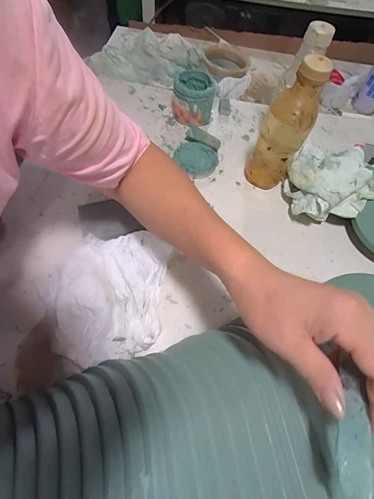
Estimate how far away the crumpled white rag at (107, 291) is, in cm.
36.4
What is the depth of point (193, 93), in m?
0.535
